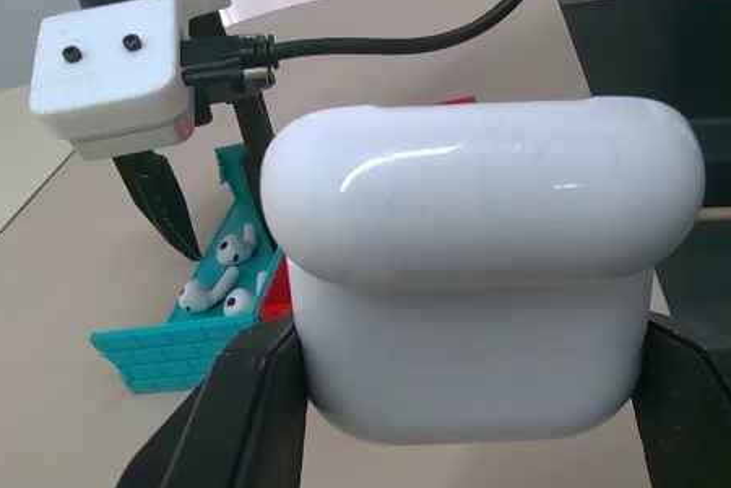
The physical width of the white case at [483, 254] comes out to forty-five millimetres.
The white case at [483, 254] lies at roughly seventy-one millimetres from the camera.
